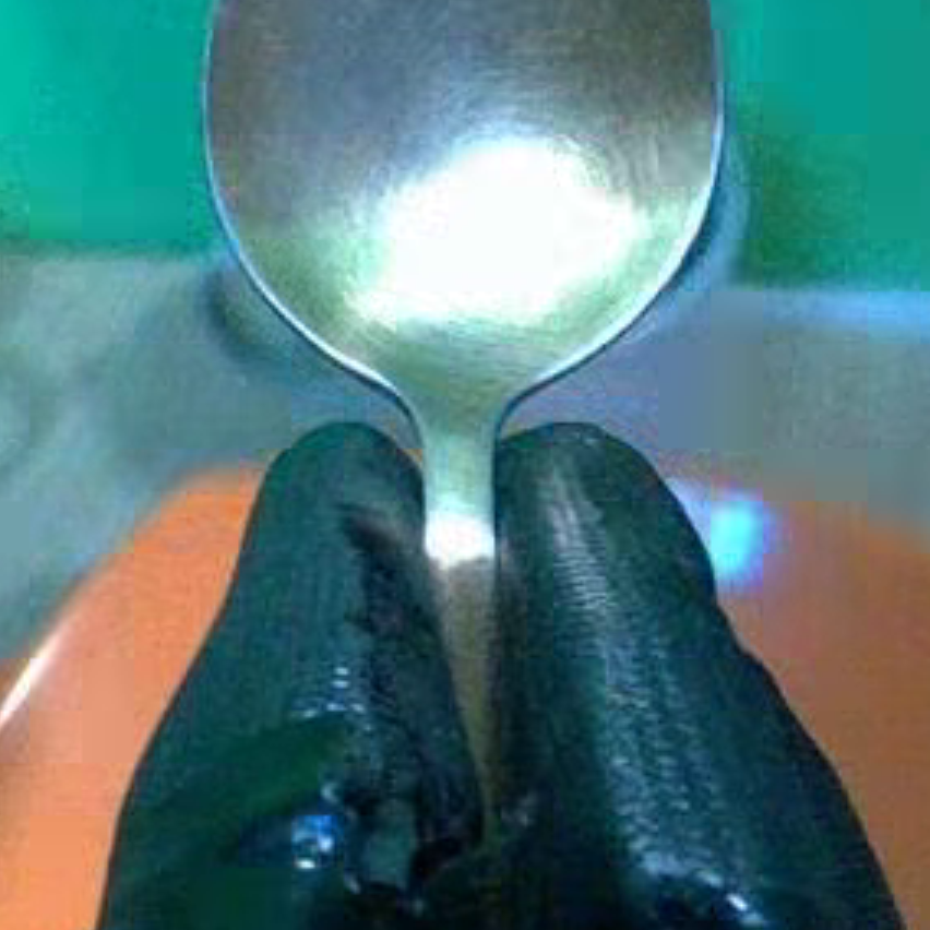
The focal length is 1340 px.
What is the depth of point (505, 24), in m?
0.114
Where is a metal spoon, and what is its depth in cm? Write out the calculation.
Pixel: (463, 103)
Edge pixels: (262, 298), (718, 61)
Size in pixels = √((718 − 262)² + (298 − 61)²) = 514 px
Actual size ≈ 4.4 cm
Distance = focal length × actual size / size in pixels = 1340 × 4.4 / 514 = 11.5 cm
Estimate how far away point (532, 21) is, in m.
0.114
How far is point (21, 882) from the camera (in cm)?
24.0
